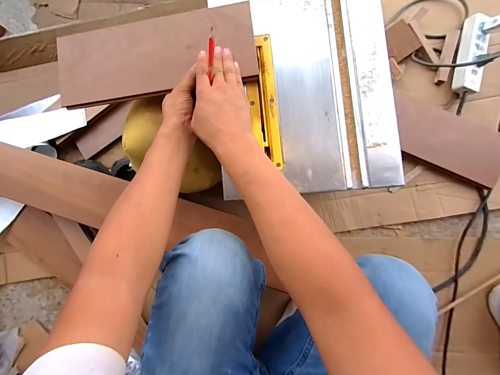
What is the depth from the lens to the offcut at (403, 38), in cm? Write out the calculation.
Opposite edges: (388, 56), (418, 36)
Real size across the line of sight ≈ 9.1 cm
Size in pixels = √((418 − 388)² + (56 − 36)²) = 36 px
Focal length ≈ 260 px
Distance from the camera = focal length × real size / size in pixels = 260 × 9.1 / 36 = 65.7 cm
